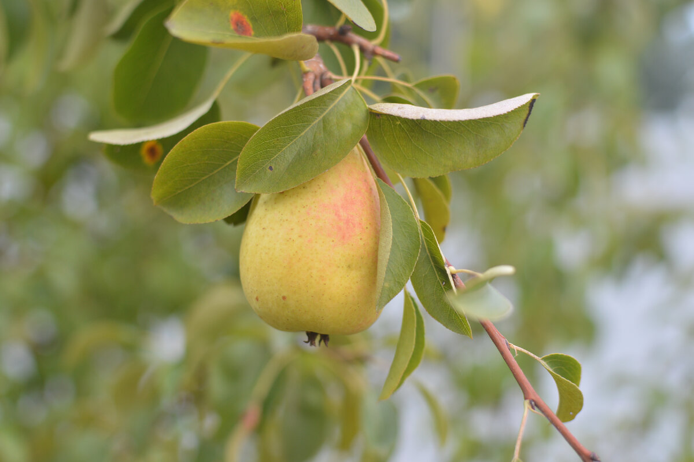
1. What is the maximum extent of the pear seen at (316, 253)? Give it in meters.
roughly 0.08 meters
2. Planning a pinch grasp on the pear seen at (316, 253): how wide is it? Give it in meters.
roughly 0.06 meters
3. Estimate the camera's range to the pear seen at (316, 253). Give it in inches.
roughly 14 inches
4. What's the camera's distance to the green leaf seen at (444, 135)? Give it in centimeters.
roughly 36 centimeters
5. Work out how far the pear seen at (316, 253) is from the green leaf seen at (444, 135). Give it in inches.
roughly 3 inches
